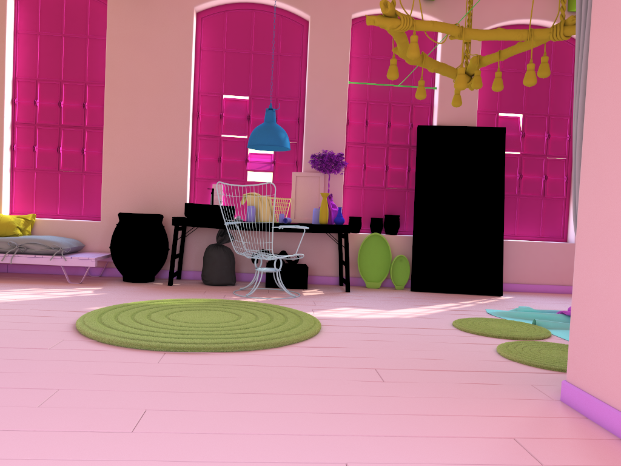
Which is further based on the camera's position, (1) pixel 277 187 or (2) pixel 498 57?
(1) pixel 277 187

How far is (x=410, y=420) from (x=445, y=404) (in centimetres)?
33

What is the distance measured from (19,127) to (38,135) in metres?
0.27

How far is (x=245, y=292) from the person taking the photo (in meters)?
6.11

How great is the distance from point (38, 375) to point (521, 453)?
2365 mm

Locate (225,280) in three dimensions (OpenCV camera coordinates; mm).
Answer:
(-1035, 499, 6576)

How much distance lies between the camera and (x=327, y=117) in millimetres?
7128

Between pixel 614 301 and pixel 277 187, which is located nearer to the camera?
pixel 614 301

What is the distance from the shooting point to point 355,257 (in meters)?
7.24

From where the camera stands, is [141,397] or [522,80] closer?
[141,397]

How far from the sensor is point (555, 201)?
7.65 metres

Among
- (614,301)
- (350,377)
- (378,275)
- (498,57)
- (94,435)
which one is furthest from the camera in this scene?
(378,275)

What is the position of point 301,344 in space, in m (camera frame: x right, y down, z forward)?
(-0.06, 0.74, 3.77)

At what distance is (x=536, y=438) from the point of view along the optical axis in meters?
2.29

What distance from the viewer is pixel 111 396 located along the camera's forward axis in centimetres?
257

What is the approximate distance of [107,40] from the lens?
6873mm

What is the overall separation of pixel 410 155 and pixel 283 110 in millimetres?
1851

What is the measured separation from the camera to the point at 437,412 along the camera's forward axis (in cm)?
256

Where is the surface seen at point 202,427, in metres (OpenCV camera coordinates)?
(-0.45, 0.79, 2.25)

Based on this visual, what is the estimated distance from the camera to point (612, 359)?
2.44 m

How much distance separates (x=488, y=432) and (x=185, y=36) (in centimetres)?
623

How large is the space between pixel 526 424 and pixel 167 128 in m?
5.81

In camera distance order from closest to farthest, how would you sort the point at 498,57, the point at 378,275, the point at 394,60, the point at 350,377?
1. the point at 350,377
2. the point at 394,60
3. the point at 498,57
4. the point at 378,275
